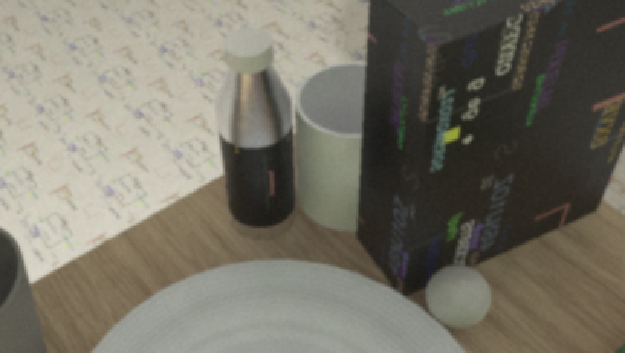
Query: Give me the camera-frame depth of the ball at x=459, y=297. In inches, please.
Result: Around 19 in
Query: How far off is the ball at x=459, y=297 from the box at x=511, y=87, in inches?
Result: Around 5 in
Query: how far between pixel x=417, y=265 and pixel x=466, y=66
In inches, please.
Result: Around 6 in
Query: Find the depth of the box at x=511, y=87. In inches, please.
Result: Around 16 in
